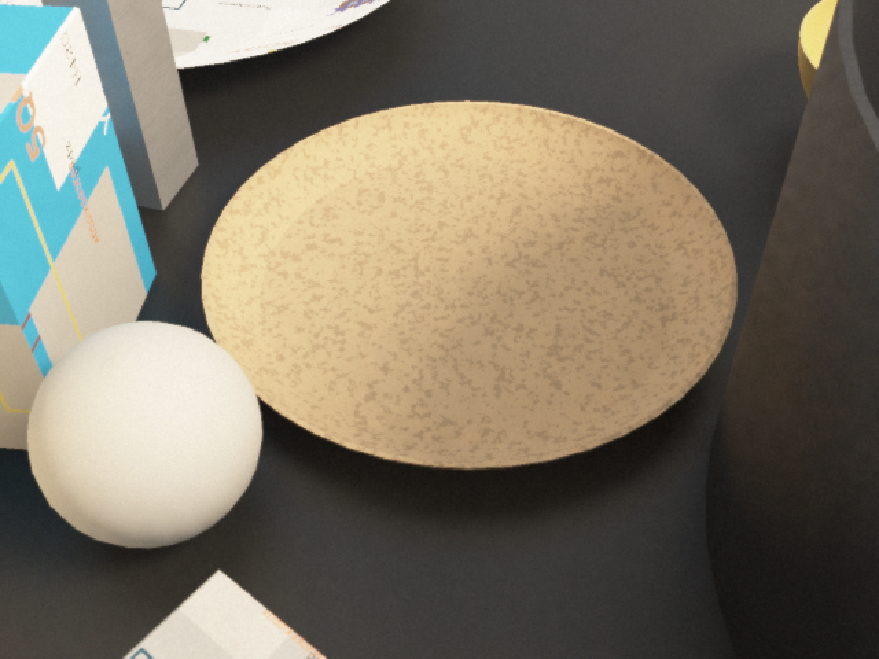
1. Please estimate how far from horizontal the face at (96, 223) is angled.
about 90 deg
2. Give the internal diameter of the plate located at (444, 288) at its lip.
about 16 cm
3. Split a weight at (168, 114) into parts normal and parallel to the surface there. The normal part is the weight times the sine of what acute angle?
about 0 deg
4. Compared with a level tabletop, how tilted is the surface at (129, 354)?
about 7 deg
